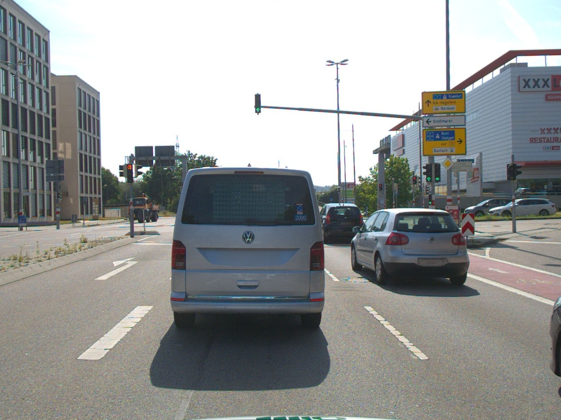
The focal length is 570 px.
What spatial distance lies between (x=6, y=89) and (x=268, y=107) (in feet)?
177

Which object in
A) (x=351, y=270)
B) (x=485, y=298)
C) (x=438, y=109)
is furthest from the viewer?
(x=438, y=109)

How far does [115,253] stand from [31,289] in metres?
7.38

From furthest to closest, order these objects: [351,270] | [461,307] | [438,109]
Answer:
[438,109]
[351,270]
[461,307]

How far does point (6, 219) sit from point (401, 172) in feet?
160

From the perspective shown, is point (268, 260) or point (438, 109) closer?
point (268, 260)

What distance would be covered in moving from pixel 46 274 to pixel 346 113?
55.9ft

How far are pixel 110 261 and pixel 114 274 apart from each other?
300 centimetres

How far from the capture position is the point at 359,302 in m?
8.99

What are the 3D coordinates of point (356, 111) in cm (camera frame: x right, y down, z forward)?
(348, -433, 2611)

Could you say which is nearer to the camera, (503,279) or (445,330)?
(445,330)

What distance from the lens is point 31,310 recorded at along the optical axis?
822 centimetres

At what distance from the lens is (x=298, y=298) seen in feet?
20.4

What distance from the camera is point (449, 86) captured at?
2768 centimetres

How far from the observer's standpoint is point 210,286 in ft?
20.3

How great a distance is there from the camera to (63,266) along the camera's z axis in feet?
45.5

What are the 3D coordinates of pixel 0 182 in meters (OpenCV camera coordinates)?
(-32.55, -3.06, 65.21)

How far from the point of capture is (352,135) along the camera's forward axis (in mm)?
73869

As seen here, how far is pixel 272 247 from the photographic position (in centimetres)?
626

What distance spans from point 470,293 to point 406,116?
17.4 meters

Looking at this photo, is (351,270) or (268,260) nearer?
(268,260)

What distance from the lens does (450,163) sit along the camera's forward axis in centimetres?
2603

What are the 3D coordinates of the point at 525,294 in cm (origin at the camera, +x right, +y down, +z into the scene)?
(431, 142, 1007)
